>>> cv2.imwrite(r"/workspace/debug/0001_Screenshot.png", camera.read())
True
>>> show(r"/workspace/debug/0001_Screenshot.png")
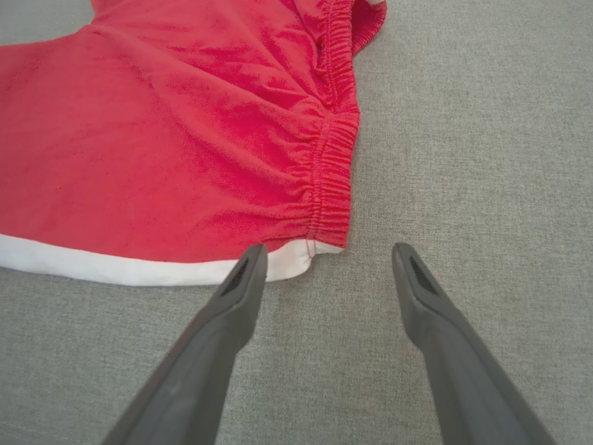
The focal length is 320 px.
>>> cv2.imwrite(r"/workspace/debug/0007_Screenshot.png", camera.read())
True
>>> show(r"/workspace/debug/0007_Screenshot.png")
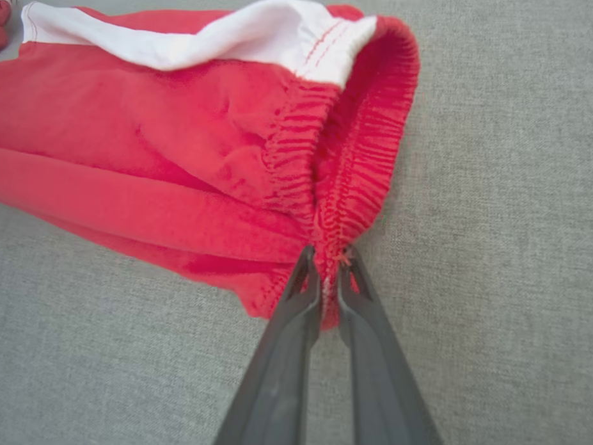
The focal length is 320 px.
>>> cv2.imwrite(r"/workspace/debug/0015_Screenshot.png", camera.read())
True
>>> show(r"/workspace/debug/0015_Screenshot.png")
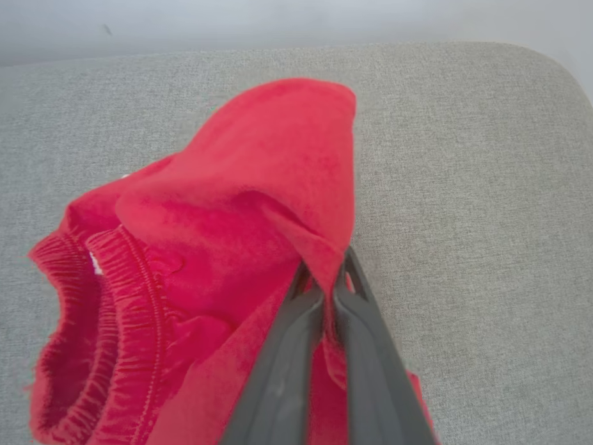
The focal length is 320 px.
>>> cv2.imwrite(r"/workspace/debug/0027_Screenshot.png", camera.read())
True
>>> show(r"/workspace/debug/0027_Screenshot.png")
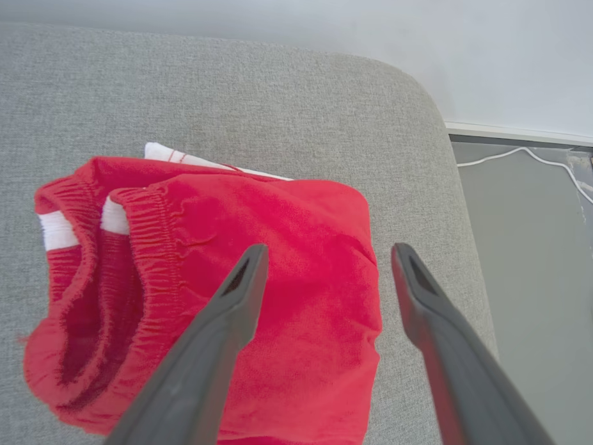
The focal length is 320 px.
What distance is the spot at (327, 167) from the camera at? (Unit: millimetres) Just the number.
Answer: 246
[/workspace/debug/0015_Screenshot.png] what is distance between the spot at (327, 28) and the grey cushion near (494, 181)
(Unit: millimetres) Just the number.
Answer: 237
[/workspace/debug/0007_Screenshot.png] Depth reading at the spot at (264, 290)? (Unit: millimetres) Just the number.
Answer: 118
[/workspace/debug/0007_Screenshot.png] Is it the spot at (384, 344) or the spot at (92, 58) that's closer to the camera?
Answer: spot at (384, 344)
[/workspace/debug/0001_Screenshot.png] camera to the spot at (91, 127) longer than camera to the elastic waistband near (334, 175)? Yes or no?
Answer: Yes.
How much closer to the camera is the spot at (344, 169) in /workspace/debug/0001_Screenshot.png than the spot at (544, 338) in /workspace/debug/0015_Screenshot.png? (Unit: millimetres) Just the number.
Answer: 43
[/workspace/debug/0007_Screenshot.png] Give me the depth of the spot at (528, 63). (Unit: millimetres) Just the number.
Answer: 128
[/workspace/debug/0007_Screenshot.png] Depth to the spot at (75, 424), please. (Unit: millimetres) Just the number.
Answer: 140
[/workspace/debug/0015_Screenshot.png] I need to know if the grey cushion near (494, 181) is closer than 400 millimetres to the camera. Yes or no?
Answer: Yes.
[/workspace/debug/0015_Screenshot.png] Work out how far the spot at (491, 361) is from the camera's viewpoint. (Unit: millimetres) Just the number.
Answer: 172
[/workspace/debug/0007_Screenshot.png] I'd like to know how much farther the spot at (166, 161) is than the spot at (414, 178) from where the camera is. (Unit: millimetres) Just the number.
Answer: 31
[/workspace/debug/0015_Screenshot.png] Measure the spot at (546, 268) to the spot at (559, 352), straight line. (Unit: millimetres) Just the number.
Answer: 53
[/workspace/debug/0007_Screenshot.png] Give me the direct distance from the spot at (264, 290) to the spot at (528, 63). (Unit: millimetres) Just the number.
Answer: 153
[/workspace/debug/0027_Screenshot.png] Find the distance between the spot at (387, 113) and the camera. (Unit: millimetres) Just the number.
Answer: 283
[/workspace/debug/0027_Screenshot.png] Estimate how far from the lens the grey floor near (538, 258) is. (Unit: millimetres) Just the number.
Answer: 655
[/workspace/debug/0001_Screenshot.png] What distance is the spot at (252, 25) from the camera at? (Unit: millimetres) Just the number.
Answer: 199
